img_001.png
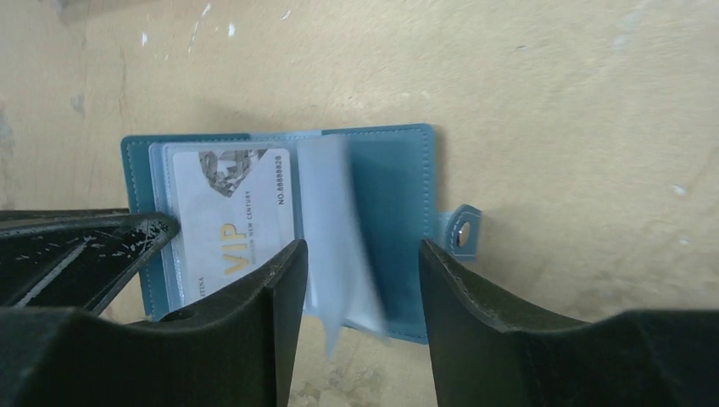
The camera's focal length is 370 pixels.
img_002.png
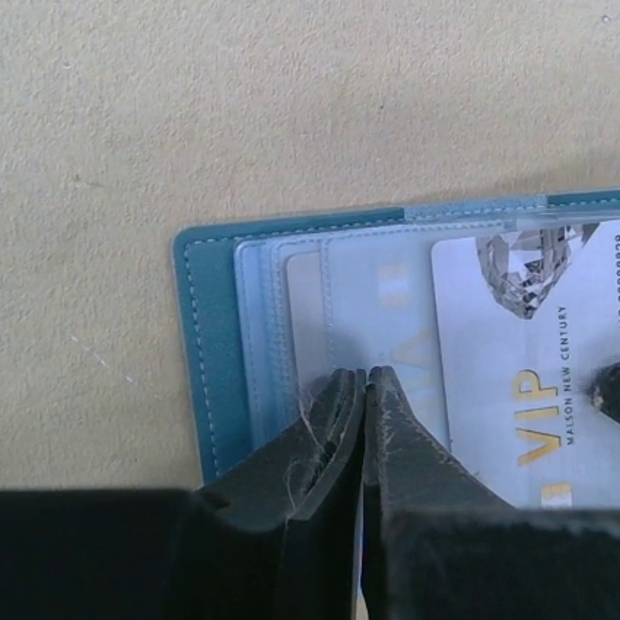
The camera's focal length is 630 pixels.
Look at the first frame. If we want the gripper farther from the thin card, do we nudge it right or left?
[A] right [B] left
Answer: A
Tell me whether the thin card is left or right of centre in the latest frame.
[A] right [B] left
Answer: A
